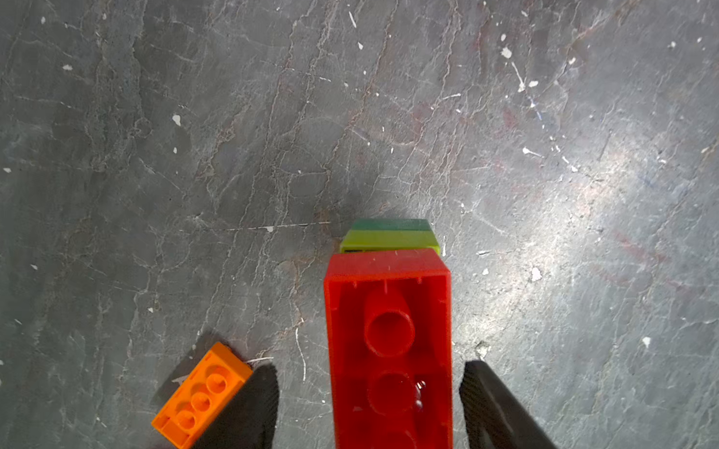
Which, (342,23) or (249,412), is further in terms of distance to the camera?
(342,23)

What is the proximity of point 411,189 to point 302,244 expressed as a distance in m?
0.07

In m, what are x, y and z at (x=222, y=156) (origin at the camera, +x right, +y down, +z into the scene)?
(-0.077, -0.037, 0.186)

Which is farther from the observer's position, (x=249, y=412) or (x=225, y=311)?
(x=225, y=311)

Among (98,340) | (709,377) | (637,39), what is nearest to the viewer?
(637,39)

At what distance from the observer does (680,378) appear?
0.18m

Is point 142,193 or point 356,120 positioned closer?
point 356,120

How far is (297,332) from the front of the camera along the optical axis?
0.20 meters

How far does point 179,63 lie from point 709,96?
27.5 cm

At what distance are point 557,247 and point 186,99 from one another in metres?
0.22

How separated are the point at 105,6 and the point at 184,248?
13.2 cm

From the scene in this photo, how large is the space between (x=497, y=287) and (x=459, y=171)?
0.07 m

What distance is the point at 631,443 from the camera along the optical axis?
19.3 cm

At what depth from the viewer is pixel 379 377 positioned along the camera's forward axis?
0.08m

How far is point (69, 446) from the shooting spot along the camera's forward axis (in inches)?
9.47

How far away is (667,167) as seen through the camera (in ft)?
0.53

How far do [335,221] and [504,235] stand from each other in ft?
0.31

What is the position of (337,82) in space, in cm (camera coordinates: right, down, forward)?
(-1.2, -7.1, 17.0)

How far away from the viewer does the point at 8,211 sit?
209 millimetres

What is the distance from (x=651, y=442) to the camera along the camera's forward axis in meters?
0.19

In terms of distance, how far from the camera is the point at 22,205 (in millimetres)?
207

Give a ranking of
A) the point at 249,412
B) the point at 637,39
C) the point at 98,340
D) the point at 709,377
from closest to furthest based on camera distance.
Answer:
the point at 249,412
the point at 637,39
the point at 709,377
the point at 98,340

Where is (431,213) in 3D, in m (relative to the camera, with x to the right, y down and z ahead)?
(0.040, -0.006, 0.179)
